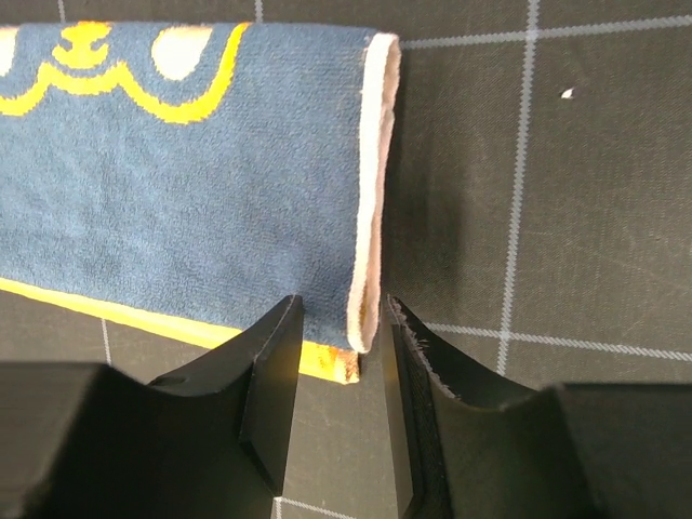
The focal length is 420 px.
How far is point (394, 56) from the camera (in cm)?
13.9
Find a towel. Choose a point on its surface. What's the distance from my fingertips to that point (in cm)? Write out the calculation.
Where the fingertips would meet: at (339, 310), depth ≈ 14.9 cm
Towel: at (193, 168), depth ≈ 16.9 cm
Ahead = object depth − fingertip depth = 16.9 − 14.9 = 2.0 cm
Right of the fingertips ≈ -5.9 cm
Down from the fingertips ≈ -5.4 cm
Total distance = √(ahead² + right² + down²) = √(2.0² + (-5.9)² + (-5.4)²) = 8.2 cm
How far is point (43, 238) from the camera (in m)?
0.206
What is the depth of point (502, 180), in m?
0.155
